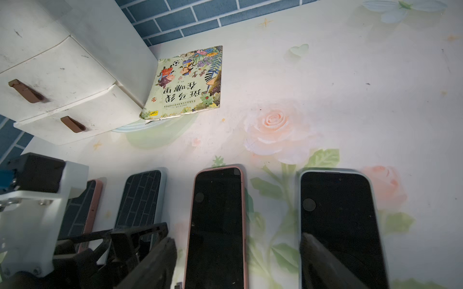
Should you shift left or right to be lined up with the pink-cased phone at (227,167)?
left

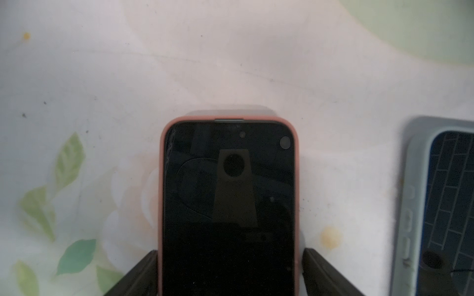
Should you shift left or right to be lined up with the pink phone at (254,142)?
right

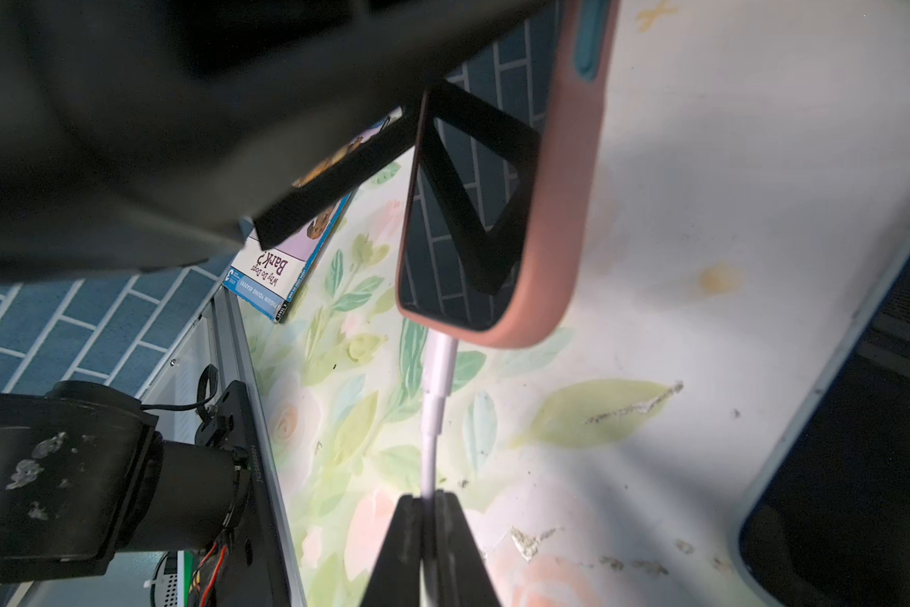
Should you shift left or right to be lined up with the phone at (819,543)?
right

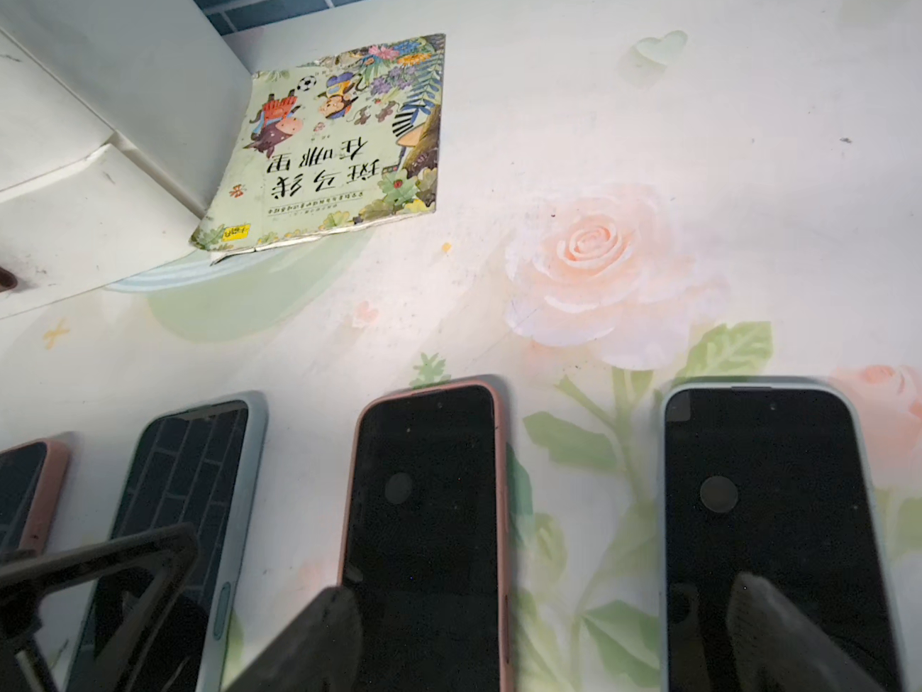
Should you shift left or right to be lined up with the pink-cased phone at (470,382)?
left

